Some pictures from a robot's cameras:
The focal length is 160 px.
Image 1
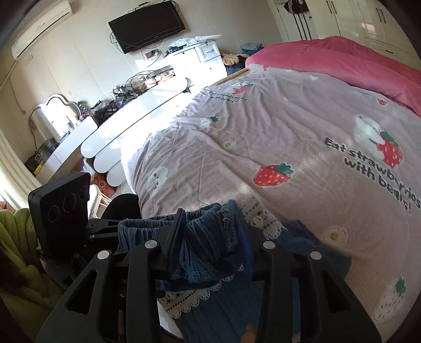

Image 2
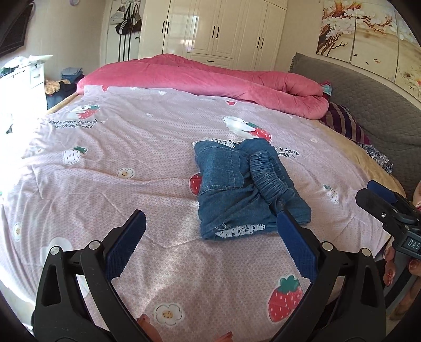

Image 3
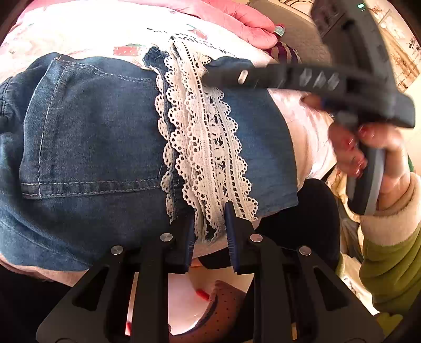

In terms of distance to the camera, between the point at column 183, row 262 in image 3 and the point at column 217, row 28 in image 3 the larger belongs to the point at column 217, row 28 in image 3.
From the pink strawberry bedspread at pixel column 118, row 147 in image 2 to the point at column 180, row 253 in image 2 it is 26.5cm.
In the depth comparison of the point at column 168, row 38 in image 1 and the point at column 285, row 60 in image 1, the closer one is the point at column 285, row 60 in image 1.
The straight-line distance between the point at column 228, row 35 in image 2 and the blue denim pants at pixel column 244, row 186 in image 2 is 280.0cm.
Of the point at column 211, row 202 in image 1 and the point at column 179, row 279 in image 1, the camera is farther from the point at column 211, row 202 in image 1.
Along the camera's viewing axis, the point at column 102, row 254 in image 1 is 6.2cm out.
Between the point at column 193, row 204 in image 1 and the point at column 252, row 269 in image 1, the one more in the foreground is the point at column 252, row 269 in image 1.
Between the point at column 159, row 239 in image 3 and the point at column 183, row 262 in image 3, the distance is 1.9cm.
